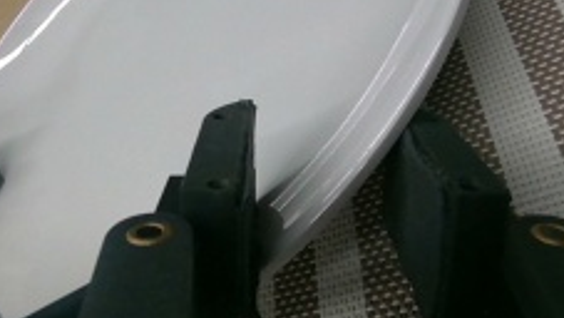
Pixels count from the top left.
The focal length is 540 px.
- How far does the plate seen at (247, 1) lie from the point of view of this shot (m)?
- Approx. 0.174 m.
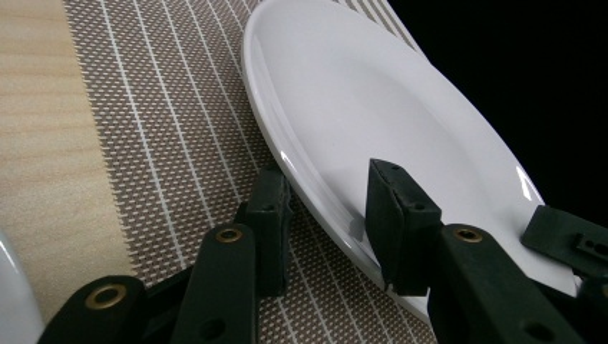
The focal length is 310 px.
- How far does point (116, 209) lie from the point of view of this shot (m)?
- Approx. 0.088 m.
